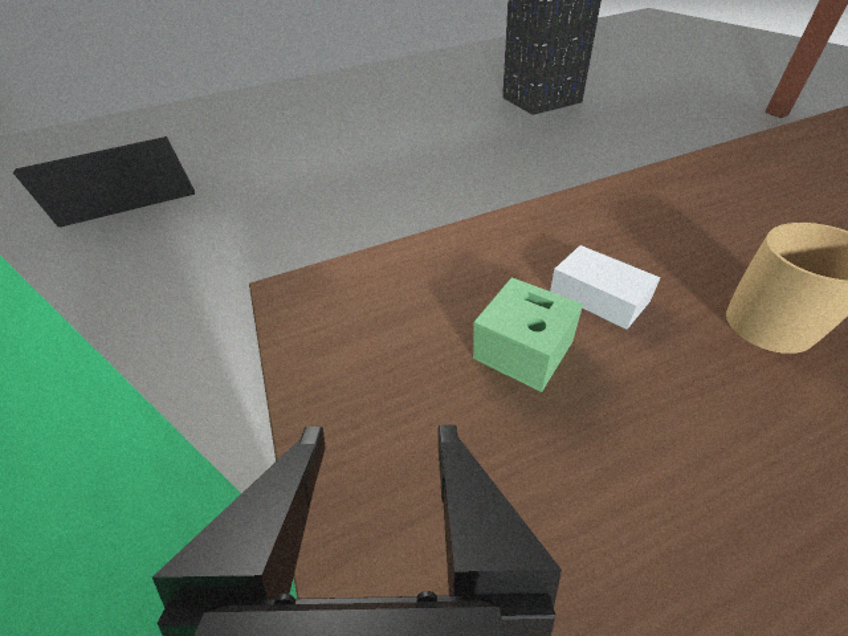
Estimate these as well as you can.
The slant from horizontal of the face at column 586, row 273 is 1 degree.
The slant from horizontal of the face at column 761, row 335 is 84 degrees.
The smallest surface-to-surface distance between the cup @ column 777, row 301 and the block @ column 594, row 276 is 6.1cm.
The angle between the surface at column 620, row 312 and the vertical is 0 degrees.
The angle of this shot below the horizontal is 46 degrees.
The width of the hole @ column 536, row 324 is 1.5cm.
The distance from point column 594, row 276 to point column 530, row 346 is 12.5cm.
